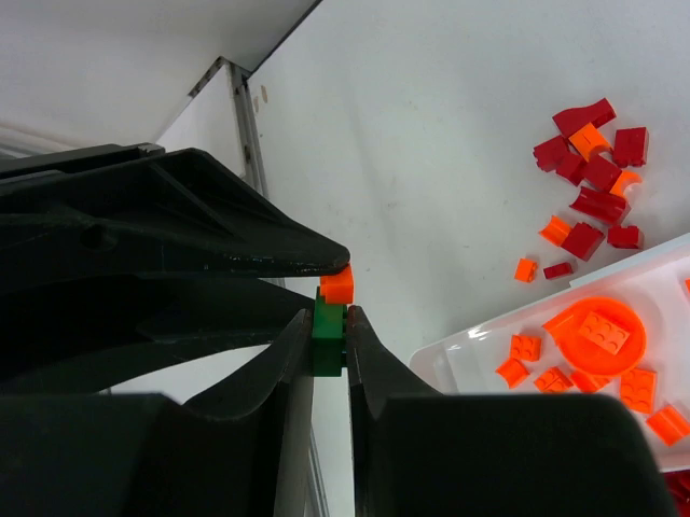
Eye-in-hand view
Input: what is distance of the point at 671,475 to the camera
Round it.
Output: about 22 cm
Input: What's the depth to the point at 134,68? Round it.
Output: about 61 cm
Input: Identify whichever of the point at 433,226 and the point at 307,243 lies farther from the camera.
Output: the point at 433,226
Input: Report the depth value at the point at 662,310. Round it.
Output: about 25 cm
